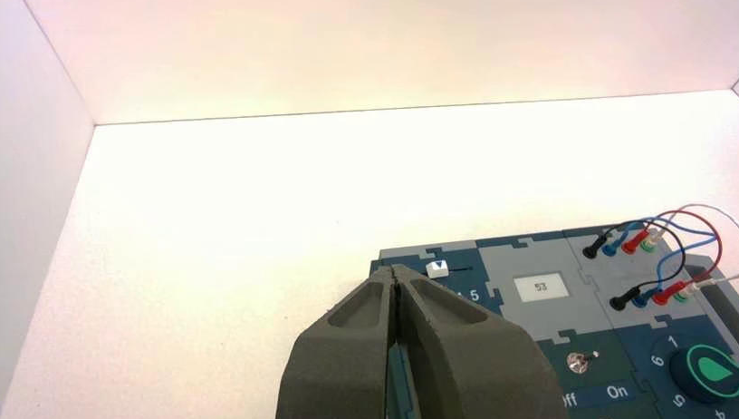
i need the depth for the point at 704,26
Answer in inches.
25.0in
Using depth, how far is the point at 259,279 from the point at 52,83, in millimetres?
374mm
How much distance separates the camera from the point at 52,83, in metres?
0.499m
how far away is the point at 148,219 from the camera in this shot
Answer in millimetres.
495mm
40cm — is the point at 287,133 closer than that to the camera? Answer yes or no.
No
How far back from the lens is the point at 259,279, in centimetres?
45.5cm
